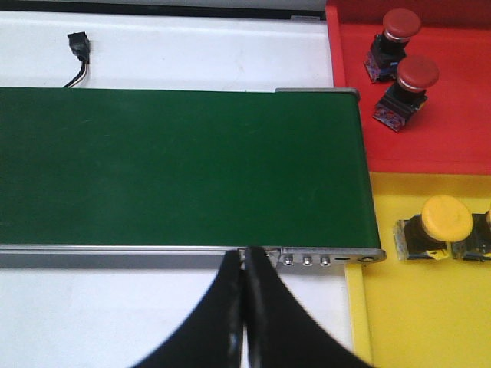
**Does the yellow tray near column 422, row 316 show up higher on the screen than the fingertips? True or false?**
false

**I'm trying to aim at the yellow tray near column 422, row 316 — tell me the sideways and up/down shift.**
15.0 centimetres right, 15.8 centimetres down

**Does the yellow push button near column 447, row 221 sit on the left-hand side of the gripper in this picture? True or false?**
false

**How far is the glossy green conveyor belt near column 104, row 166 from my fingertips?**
about 23.3 centimetres

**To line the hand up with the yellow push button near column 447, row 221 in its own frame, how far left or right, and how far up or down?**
15.1 centimetres right, 6.4 centimetres down

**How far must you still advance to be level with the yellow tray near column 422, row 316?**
about 16.8 centimetres

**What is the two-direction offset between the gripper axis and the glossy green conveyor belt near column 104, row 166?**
11.9 centimetres left, 3.3 centimetres down

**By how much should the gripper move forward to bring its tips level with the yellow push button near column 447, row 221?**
about 16.2 centimetres

